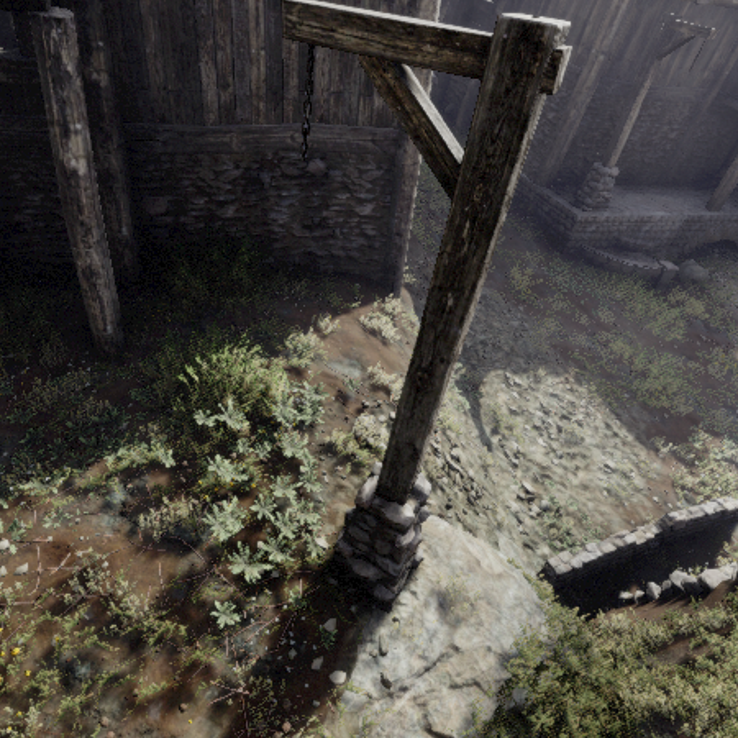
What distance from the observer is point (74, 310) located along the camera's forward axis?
7.87 meters

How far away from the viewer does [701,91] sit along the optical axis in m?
17.2

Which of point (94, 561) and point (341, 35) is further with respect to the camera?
point (94, 561)

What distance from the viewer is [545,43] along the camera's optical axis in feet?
8.15

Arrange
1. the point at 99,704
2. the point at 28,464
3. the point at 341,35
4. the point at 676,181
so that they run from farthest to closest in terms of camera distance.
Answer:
the point at 676,181 → the point at 28,464 → the point at 99,704 → the point at 341,35

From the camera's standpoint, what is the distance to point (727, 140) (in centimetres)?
1893

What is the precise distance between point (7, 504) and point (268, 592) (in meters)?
2.92

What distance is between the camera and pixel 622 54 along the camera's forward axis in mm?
15351

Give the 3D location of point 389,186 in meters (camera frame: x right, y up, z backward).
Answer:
(0.33, 3.26, -9.43)

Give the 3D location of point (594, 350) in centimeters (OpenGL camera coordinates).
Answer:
(551, 46, -1338)

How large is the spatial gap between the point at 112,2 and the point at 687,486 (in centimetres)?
1272

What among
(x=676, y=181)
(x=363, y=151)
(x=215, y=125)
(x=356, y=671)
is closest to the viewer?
(x=356, y=671)

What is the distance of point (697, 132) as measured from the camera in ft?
59.7

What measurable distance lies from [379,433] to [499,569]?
2.20 m

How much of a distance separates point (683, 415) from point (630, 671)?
8.41m

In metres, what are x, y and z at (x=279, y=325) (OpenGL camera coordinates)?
(-1.45, 0.69, -8.27)

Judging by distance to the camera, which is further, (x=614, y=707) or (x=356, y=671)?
(x=614, y=707)

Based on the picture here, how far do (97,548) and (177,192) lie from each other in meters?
5.73

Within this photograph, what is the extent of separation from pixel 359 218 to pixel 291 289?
1822 millimetres

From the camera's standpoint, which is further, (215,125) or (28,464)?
(215,125)

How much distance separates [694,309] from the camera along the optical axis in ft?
51.1

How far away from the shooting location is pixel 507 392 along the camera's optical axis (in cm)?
1158

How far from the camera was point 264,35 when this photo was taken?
7.41m
